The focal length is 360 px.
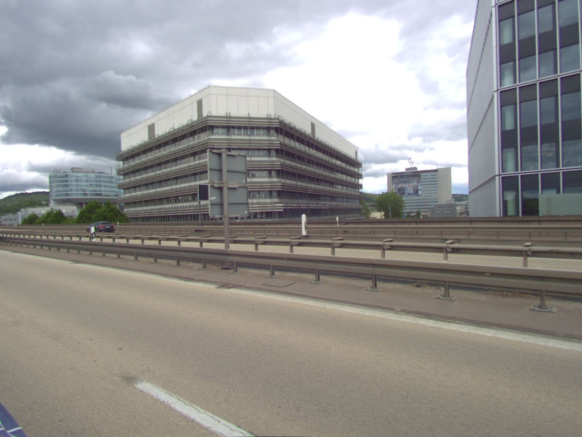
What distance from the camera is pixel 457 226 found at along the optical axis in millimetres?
19499

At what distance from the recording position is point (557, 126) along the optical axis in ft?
115

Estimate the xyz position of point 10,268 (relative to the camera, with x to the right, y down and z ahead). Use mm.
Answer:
(-9865, 1705, 12239)

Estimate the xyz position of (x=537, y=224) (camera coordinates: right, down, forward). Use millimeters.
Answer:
(11478, 275, 17566)

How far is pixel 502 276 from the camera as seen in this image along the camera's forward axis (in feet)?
18.2

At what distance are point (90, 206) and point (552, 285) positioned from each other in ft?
268

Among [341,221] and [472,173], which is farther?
[472,173]

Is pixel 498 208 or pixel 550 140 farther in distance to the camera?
pixel 498 208

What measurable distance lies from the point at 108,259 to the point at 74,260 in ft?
6.05

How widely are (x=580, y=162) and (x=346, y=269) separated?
3721cm

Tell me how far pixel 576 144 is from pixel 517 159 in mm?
4590

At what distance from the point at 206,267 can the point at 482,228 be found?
14.8 metres

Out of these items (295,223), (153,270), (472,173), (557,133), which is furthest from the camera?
(472,173)

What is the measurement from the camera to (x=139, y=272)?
10.7 m

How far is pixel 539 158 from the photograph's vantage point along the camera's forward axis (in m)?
35.8

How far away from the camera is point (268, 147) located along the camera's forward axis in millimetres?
74189

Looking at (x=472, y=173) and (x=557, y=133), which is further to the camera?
(x=472, y=173)

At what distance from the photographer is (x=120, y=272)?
34.8 ft

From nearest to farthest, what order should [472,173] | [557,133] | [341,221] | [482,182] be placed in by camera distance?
[341,221] → [557,133] → [482,182] → [472,173]

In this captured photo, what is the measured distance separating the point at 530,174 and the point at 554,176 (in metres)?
1.87

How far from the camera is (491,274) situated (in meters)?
5.59

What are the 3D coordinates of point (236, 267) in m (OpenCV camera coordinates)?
(-1.46, 1.25, 9.59)

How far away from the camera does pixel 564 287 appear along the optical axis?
5035mm
